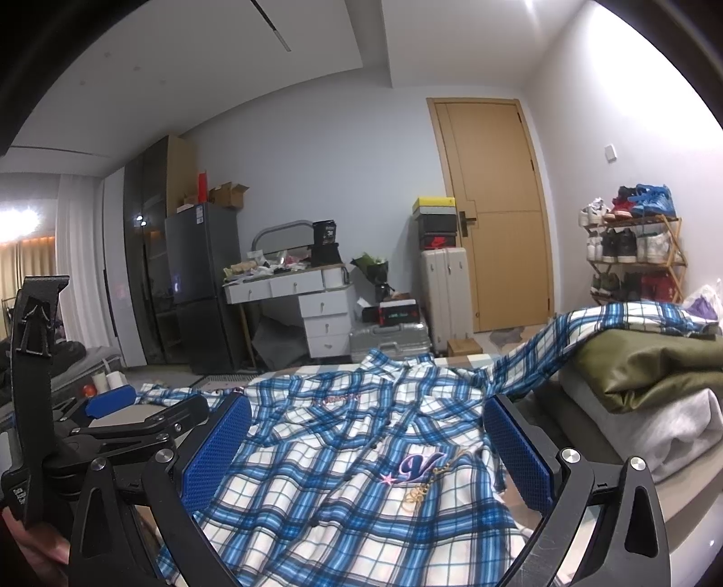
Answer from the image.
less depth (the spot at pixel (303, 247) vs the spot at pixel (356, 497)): the spot at pixel (356, 497)
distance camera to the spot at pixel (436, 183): 2.02 m
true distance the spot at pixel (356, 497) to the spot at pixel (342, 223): 2.10 m
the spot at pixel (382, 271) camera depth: 2.06 m
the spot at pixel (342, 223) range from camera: 2.17 m
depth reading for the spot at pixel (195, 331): 1.98 m
